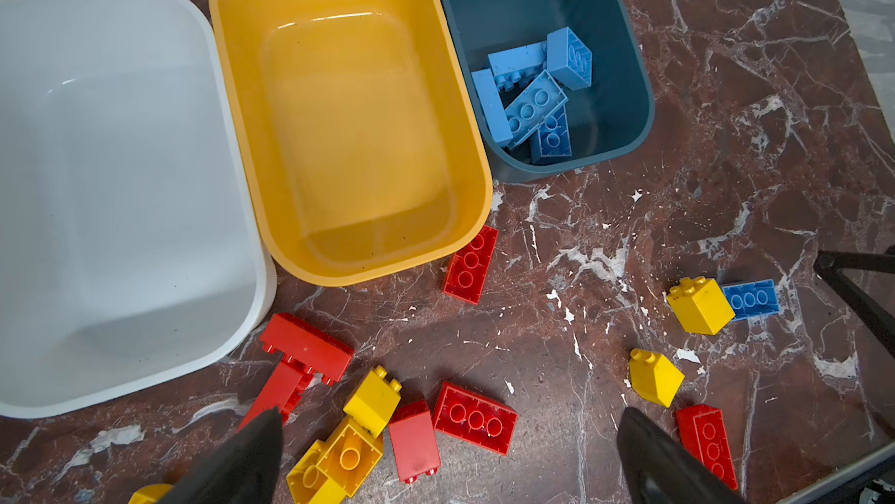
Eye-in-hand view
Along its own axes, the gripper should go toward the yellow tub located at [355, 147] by 80 mm left and 20 mm up.
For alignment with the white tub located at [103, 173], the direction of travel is left.
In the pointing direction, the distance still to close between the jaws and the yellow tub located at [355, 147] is 241 mm.
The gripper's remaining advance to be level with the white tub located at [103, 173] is 196 mm.
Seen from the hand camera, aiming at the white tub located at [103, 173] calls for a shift up.
